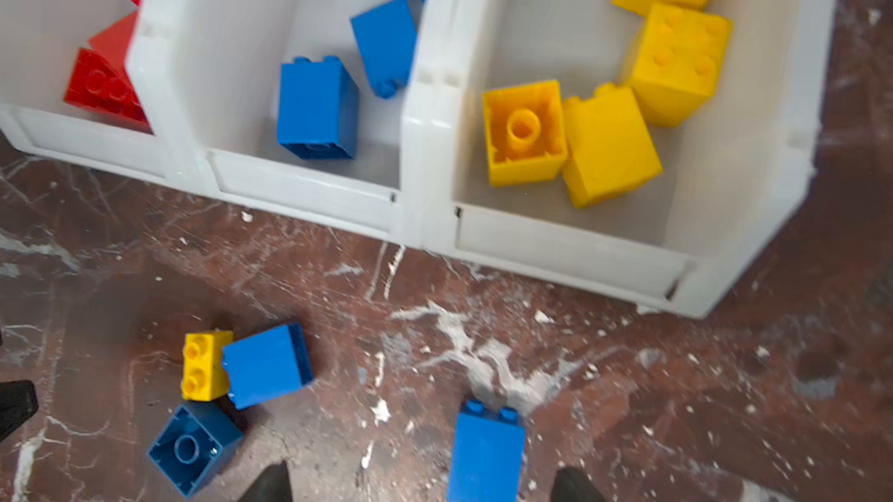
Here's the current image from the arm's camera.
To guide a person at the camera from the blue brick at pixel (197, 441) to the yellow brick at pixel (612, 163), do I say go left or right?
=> right
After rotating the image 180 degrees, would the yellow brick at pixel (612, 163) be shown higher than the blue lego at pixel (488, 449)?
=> no
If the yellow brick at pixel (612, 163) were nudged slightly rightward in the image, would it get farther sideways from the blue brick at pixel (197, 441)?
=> yes
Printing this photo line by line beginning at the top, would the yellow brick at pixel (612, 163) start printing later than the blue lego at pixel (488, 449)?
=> no
